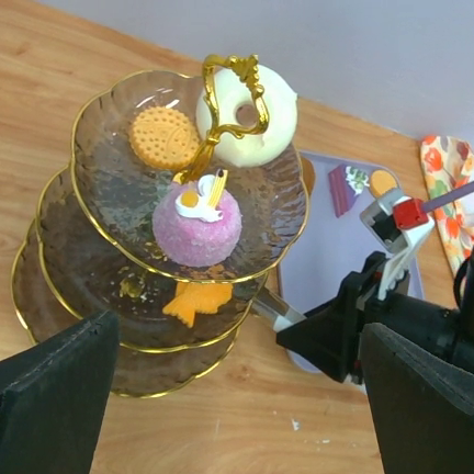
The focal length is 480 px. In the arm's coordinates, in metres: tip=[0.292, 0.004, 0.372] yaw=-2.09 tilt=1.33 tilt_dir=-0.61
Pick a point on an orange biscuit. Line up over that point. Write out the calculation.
Orange biscuit: at (162, 132)
Where the gripper would land: (107, 434)
Error right in the picture ≈ -0.014 m, ignoring height (the point only appears right of the landing spot because of the viewpoint)
Error up in the picture ≈ 0.172 m
Picture right, in the arm's axes = (cos(yaw), sin(yaw)) = (cos(-2.09), sin(-2.09)) = (-0.496, -0.868)
Picture up, in the arm's axes = (-sin(yaw), cos(yaw)) = (0.868, -0.496)
Move = error right × picture right + error up × picture up = -0.014 × (-0.496, -0.868) + 0.172 × (0.868, -0.496) = (0.156, -0.073) m
Goal = tip + move = (0.292, 0.004) + (0.156, -0.073) = (0.448, -0.069) m
Distance to move = √(0.156² + (-0.073)²) = 0.172 m
Already lined up (within 0.02 m)? 0.172 ≥ 0.02, so no
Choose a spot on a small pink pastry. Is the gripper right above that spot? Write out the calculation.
Small pink pastry: at (195, 238)
Where the gripper would land: (107, 434)
Error right in the picture ≈ 0.012 m
Error up in the picture ≈ 0.088 m
Picture right, in the arm's axes = (cos(yaw), sin(yaw)) = (cos(-2.09), sin(-2.09)) = (-0.496, -0.868)
Picture up, in the arm's axes = (-sin(yaw), cos(yaw)) = (0.868, -0.496)
Move = error right × picture right + error up × picture up = 0.012 × (-0.496, -0.868) + 0.088 × (0.868, -0.496) = (0.070, -0.054) m
Goal = tip + move = (0.292, 0.004) + (0.070, -0.054) = (0.362, -0.050) m
Distance to move = √(0.070² + (-0.054)²) = 0.088 m
Lined up (within 0.02 m)? 0.088 ≥ 0.02, so no
